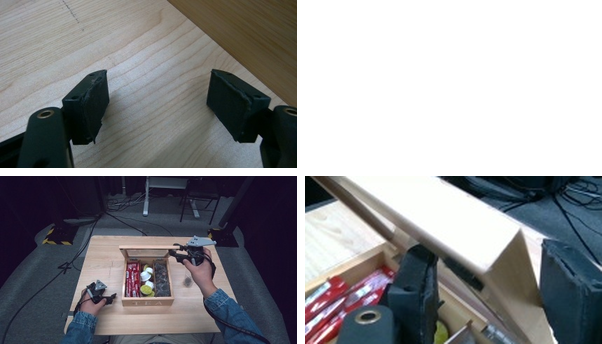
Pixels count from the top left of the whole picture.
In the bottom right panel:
### Need depth of the surface at (539, 235) from the camera.
A. 7.1 inches
B. 32.6 inches
C. 11.8 inches
D. 19.6 inches
D

### Answer this for the image: the surface at (550, 193) closer to the camera than the surface at (340, 306)?
A. Yes
B. No
B

### In this picture, how far from the camera is the surface at (332, 326)?
A. 11.0 inches
B. 4.7 inches
C. 3.1 inches
D. 7.2 inches
A

### What's the distance to the surface at (327, 252) from the camera position?
A. 25.5 inches
B. 17.6 inches
C. 12.2 inches
D. 8.4 inches
B

### How far into the scene is the surface at (587, 184), counting from the camera?
A. 44.2 inches
B. 75.2 inches
B

### Please tell me the depth of the surface at (341, 244) as seen from the camera.
A. 18.2 inches
B. 6.9 inches
C. 11.2 inches
A

